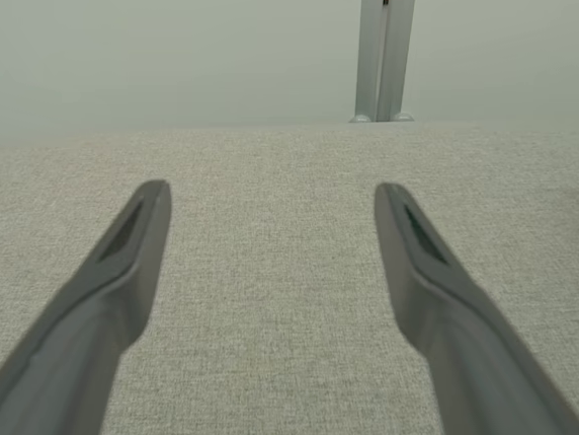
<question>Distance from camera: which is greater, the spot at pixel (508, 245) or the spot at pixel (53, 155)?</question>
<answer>the spot at pixel (53, 155)</answer>
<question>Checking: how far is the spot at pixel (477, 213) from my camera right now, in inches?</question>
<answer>13.3in</answer>
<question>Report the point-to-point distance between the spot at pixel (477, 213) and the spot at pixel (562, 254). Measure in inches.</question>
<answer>2.2in</answer>
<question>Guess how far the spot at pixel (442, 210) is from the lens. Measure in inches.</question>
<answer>13.4in</answer>
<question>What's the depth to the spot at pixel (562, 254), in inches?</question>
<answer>12.0in</answer>
